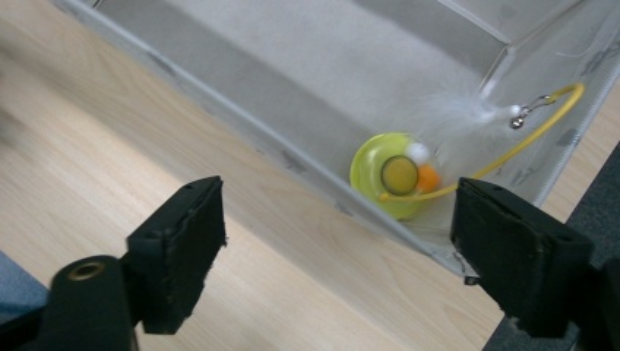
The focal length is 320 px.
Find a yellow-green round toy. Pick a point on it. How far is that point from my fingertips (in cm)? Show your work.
Where the fingertips would meet: pixel (334, 193), depth ≈ 11.2 cm
Yellow-green round toy: pixel (395, 176), depth ≈ 32.4 cm
Forward = object depth − fingertip depth = 32.4 − 11.2 = 21.2 cm
Right of the fingertips ≈ 7.9 cm
Down from the fingertips ≈ -0.5 cm
Distance = √(forward² + right² + down²) = √(21.2² + 7.9² + (-0.5)²) = 22.6 cm
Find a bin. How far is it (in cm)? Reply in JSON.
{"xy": [307, 110], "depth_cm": 36.8}
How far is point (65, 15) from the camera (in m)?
0.40
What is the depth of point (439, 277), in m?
0.35
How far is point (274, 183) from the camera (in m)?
0.37
